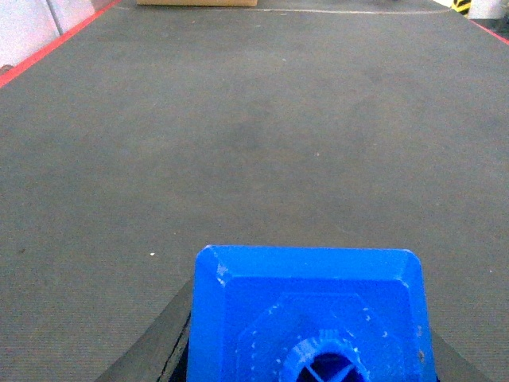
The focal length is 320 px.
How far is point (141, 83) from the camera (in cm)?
71.8
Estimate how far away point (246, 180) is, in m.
0.465
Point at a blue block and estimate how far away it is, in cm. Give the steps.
Pixel: (285, 314)
Opposite edges: (192, 313), (426, 313)
Apparent span = 426 − 192 = 234 px
Real span ≈ 4.6 cm
Depth = focal length × real span / apparent span = 320 × 4.6 / 234 = 6.3 cm
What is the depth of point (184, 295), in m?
0.079
